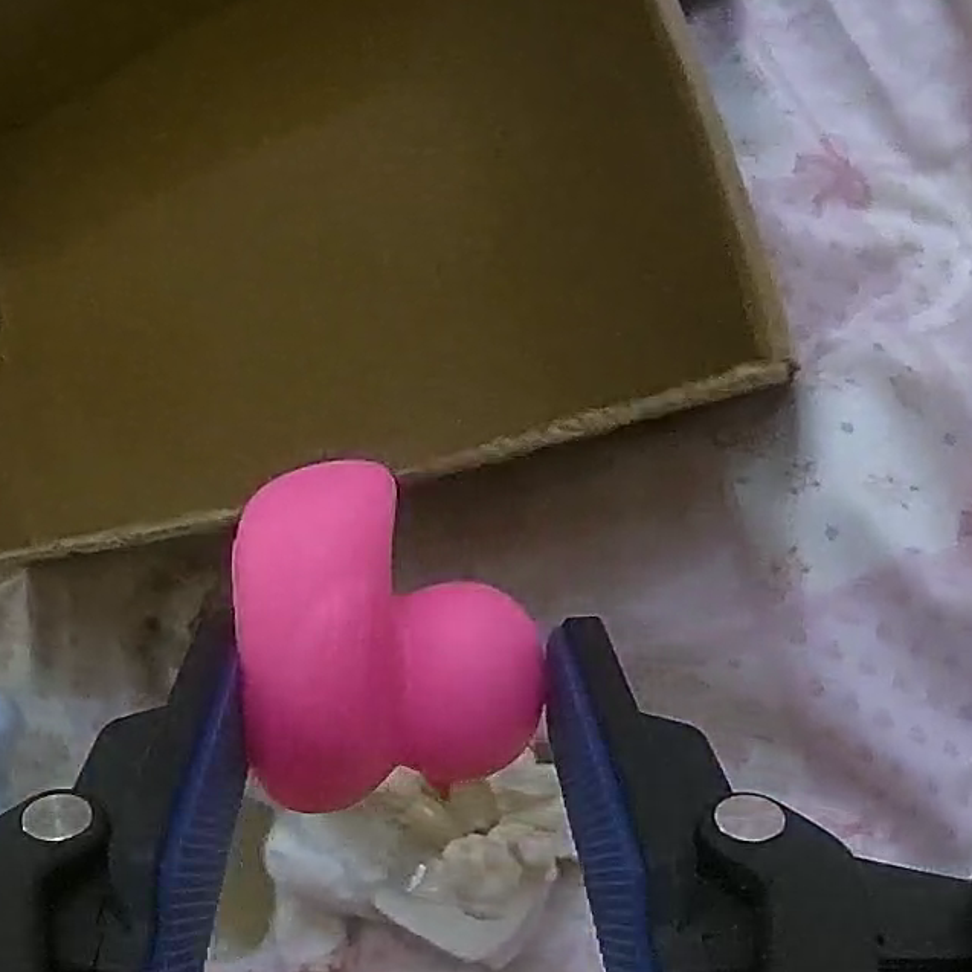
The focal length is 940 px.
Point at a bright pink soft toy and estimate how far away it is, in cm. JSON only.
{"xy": [366, 681], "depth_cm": 10.8}
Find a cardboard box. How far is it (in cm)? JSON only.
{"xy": [299, 130], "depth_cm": 29.7}
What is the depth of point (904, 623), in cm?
17.7
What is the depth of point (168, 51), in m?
0.322
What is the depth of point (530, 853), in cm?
17.3
